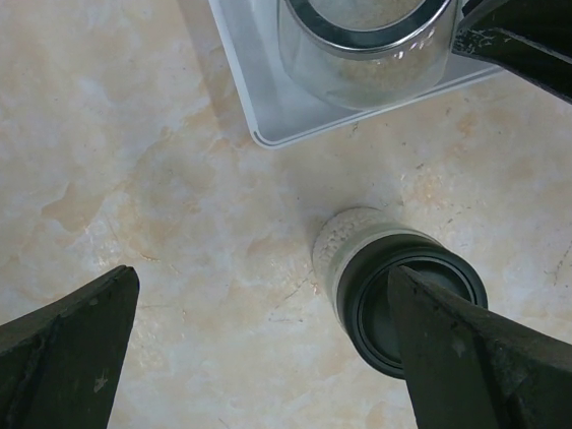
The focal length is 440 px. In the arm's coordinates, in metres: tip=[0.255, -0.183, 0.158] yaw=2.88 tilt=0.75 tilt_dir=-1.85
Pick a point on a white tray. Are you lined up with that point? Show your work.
White tray: at (288, 116)
Spot straight below the gripper: (257, 224)
Offset right in the picture ≈ 0.018 m
Offset up in the picture ≈ 0.070 m
Picture right, in the arm's axes = (cos(yaw), sin(yaw)) = (cos(2.88), sin(2.88)) = (-0.966, 0.259)
Picture up, in the arm's axes = (-sin(yaw), cos(yaw)) = (-0.259, -0.966)
Move = offset right × picture right + offset up × picture up = 0.018 × (-0.966, 0.259) + 0.070 × (-0.259, -0.966) = (-0.036, -0.063) m
Target = tip + move = (0.255, -0.183) + (-0.036, -0.063) = (0.219, -0.246) m
Length of the move = √((-0.036)² + (-0.063)²) = 0.073 m
Lined up (within 0.02 m)? 0.073 ≥ 0.02, so no
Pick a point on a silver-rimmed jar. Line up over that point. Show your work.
Silver-rimmed jar: at (366, 26)
Spot straight below the gripper: (257, 224)
Offset right in the picture ≈ 0.039 m
Offset up in the picture ≈ 0.090 m
Picture right, in the arm's axes = (cos(yaw), sin(yaw)) = (cos(2.88), sin(2.88)) = (-0.966, 0.259)
Picture up, in the arm's axes = (-sin(yaw), cos(yaw)) = (-0.259, -0.966)
Move = offset right × picture right + offset up × picture up = 0.039 × (-0.966, 0.259) + 0.090 × (-0.259, -0.966) = (-0.061, -0.077) m
Target = tip + move = (0.255, -0.183) + (-0.061, -0.077) = (0.194, -0.260) m
Length of the move = √((-0.061)² + (-0.077)²) = 0.098 m
Lined up before moving (within 0.02 m)? 0.098 ≥ 0.02, so no
